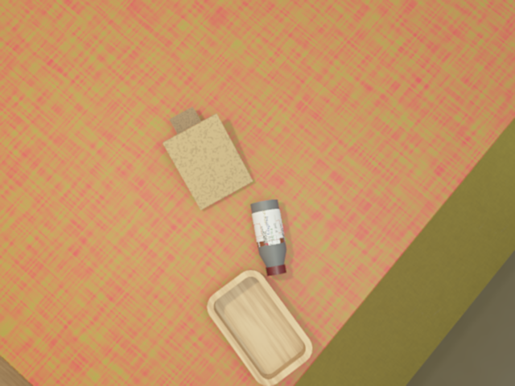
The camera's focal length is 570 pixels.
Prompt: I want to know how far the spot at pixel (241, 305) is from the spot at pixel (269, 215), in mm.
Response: 145

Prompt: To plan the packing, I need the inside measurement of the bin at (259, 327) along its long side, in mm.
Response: 138

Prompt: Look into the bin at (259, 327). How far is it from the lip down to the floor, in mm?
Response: 37

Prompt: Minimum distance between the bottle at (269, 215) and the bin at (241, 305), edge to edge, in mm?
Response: 5

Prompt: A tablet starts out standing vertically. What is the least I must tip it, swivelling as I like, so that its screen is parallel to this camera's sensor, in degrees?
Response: 84

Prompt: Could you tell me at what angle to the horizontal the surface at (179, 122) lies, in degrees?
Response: 0

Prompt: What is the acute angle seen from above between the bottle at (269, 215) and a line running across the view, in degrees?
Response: 80

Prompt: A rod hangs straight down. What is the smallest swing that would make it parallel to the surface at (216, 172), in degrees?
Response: 71

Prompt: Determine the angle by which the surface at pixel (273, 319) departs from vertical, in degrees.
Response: 90

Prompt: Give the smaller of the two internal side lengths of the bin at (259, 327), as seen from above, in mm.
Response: 78

